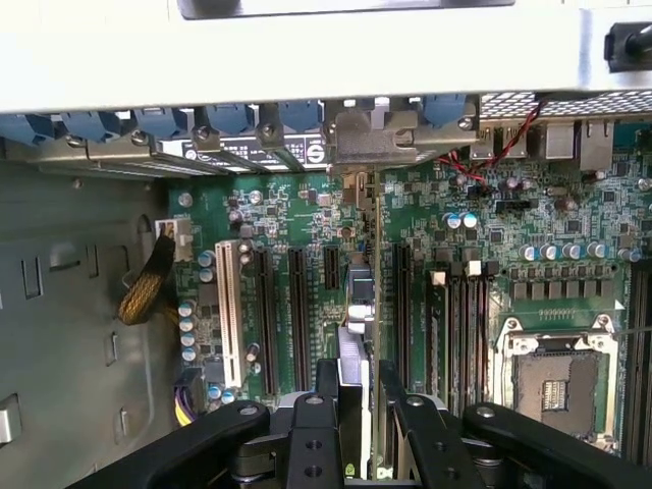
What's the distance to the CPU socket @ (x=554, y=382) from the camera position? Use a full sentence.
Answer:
The CPU socket @ (x=554, y=382) appears at a camera distance of 0.245 meters.
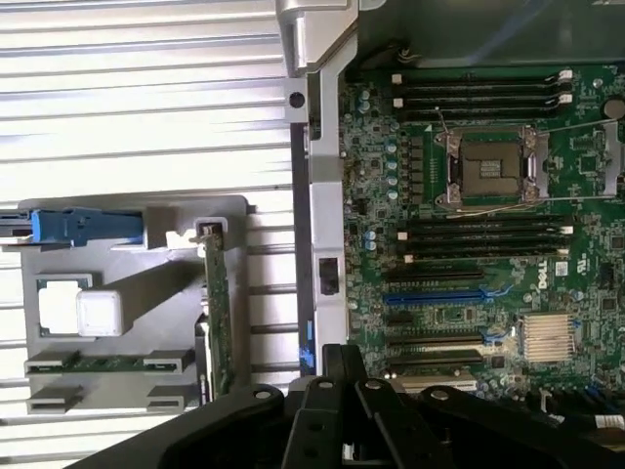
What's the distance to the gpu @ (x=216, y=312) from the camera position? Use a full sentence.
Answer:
The gpu @ (x=216, y=312) appears at a camera distance of 0.309 meters.
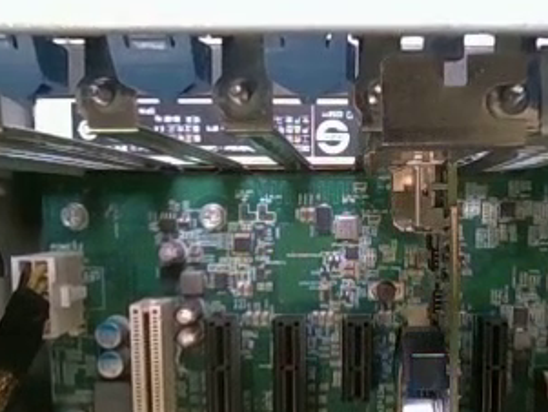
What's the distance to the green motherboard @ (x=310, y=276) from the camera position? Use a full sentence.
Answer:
The green motherboard @ (x=310, y=276) appears at a camera distance of 0.218 meters.
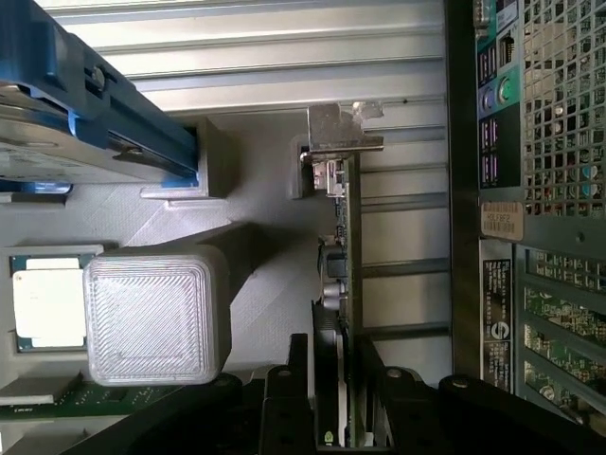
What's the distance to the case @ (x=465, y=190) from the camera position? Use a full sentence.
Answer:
The case @ (x=465, y=190) appears at a camera distance of 0.203 meters.
